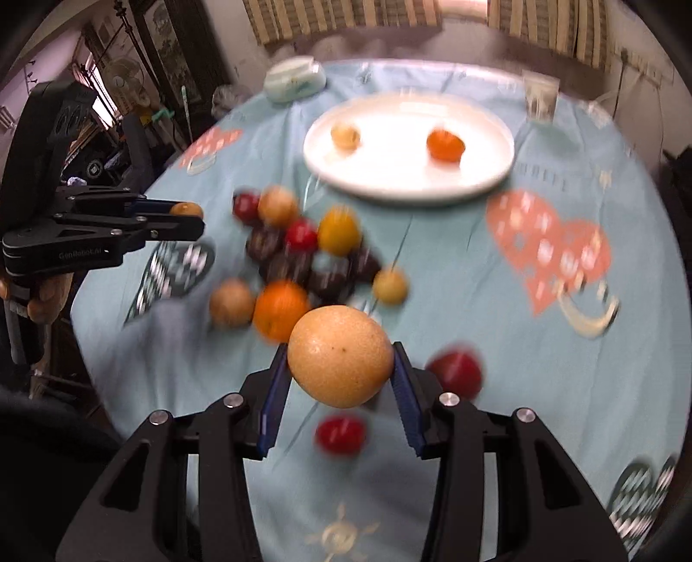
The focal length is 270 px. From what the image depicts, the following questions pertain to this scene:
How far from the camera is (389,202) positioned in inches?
9.85

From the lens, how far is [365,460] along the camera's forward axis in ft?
0.487

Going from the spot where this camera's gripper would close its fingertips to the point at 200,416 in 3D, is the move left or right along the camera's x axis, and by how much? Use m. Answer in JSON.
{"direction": "left", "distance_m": 0.046}

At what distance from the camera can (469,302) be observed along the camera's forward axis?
18.9 cm

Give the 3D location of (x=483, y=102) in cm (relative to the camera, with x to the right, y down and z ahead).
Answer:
(24.9, -31.8, 34.0)

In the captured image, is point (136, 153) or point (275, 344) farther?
point (136, 153)

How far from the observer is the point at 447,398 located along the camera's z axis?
0.072 metres

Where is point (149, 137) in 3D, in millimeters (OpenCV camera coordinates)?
(-2271, -1706, 2152)

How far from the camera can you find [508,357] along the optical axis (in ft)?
0.530

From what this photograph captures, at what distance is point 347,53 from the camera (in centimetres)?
88.1

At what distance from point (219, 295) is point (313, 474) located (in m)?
0.156

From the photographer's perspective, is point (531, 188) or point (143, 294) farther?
point (143, 294)

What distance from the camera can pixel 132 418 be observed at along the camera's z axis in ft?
0.604

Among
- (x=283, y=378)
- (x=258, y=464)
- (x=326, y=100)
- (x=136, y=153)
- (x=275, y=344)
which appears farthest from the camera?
(x=136, y=153)

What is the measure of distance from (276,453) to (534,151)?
0.441 meters

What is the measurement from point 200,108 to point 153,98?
2.259 ft

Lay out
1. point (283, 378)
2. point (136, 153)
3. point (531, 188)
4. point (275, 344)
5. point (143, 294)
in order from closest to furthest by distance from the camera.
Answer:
point (283, 378) → point (275, 344) → point (531, 188) → point (143, 294) → point (136, 153)

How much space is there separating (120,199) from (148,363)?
17.2 cm

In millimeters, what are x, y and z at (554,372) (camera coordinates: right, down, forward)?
(159, 68, 144)

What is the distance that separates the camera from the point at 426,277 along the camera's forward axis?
20.7 centimetres

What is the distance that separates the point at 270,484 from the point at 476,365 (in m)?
0.163

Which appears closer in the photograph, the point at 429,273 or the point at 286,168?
the point at 429,273

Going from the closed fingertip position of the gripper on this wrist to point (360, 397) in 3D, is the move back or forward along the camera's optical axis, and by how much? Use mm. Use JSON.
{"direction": "back", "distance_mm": 34}

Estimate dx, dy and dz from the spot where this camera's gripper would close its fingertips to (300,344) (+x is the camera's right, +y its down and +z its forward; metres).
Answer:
(-0.018, -0.012, -0.029)

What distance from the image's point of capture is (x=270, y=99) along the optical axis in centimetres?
46.5

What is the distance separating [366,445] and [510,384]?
4.31 inches

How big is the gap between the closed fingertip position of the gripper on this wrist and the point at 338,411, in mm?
67
